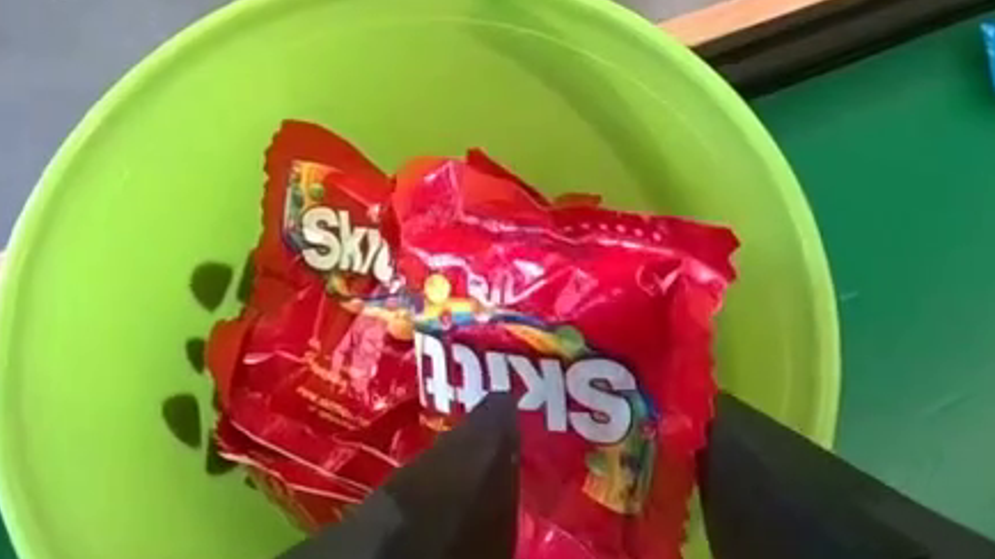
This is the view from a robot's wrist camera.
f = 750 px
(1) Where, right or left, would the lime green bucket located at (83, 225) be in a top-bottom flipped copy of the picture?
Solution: left
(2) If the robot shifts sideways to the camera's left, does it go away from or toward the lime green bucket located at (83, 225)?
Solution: toward
